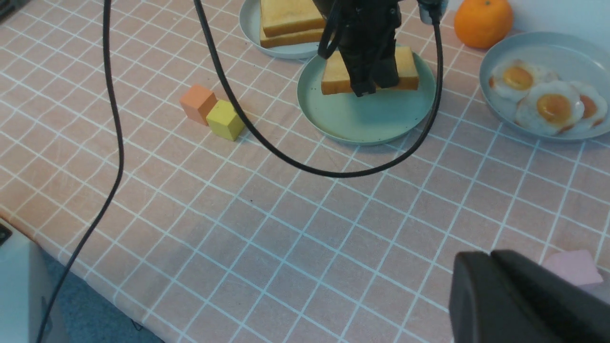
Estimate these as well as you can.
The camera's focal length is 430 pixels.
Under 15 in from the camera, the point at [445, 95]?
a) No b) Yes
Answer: a) No
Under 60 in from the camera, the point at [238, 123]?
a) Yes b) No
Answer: a) Yes
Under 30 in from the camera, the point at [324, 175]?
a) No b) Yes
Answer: b) Yes
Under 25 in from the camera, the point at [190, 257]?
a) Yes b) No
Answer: a) Yes
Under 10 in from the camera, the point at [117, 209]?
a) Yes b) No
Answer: b) No
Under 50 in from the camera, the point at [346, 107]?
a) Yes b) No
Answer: a) Yes
